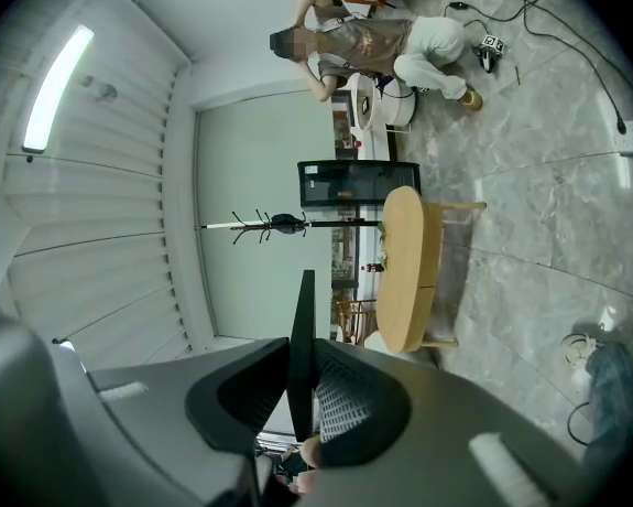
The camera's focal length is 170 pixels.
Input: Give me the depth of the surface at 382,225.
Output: Close to 1.10 meters.
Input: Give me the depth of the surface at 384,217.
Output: Close to 1.09 meters.
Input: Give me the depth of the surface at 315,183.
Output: Close to 1.31 meters.
